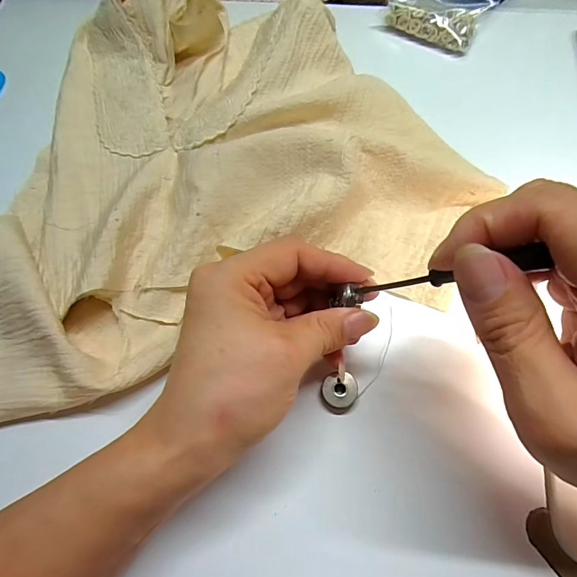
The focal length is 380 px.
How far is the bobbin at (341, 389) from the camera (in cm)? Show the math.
Edges: (345, 372), (345, 410)
True size ≈ 2.2 cm
Apparent size = 410 − 372 = 38 px
Depth = focal length × true size ÷ apparent size = 380 × 2.2 ÷ 38 = 22.0 cm
